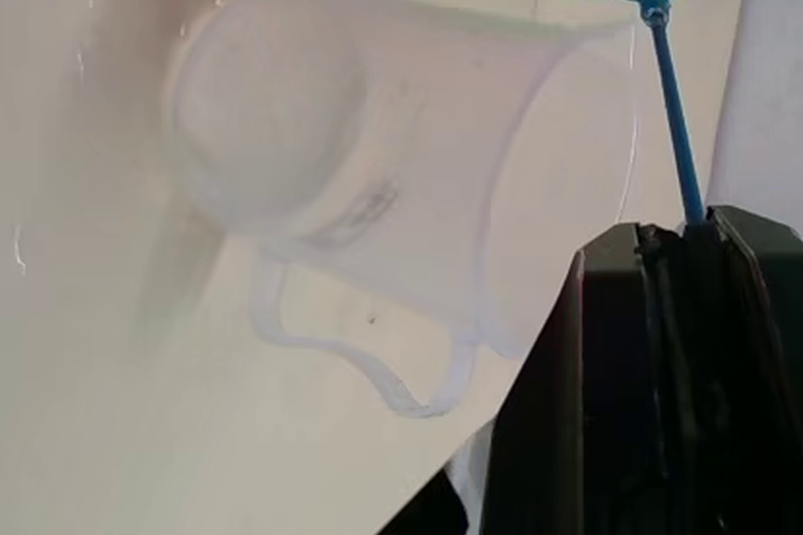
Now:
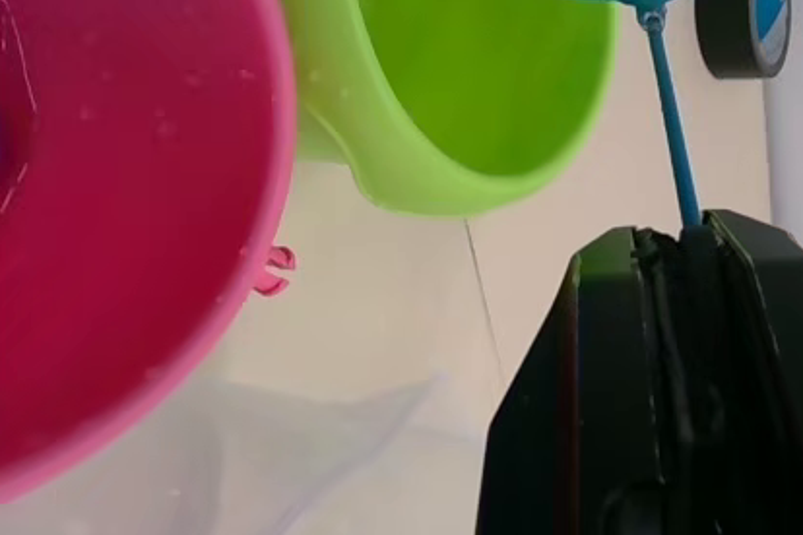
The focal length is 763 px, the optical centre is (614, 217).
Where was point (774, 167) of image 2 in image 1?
[731, 79]
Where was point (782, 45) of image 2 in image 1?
out of view
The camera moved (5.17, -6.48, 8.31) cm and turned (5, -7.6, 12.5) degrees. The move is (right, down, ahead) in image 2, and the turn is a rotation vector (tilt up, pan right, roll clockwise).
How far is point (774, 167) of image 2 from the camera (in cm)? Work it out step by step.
In image 1: (731, 79)
Lens distortion: small
Corrected for the turn = (731, 79) rotated by (-5, 7.6, -12.5) degrees = (808, 110)
Parallax in y = 110 − 167 = -57 px
Pixels from centre = 110 − 217 = -107 px
Depth = (focal length × move down − pixels from centre × move ahead) / parallax = (763 × (-6.48) − (-107) × 8.31) / (-57) = (-4944.24 − (-889.17)) / (-57) = -4055.07 / (-57) = 71.1 cm
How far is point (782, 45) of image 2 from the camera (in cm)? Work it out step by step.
In image 1: out of view, so can't triangulate
Estimated depth ≈ 52.5 cm
